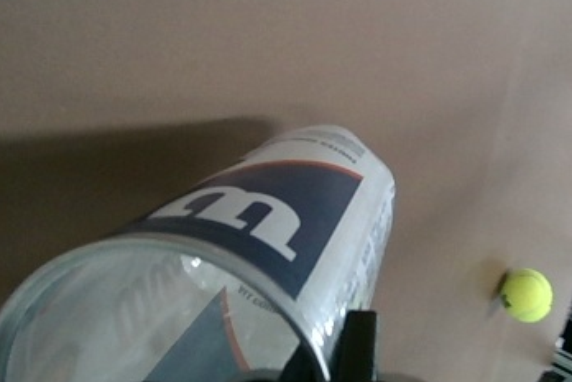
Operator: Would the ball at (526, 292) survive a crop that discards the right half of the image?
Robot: no
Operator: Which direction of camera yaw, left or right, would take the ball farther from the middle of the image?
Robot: left
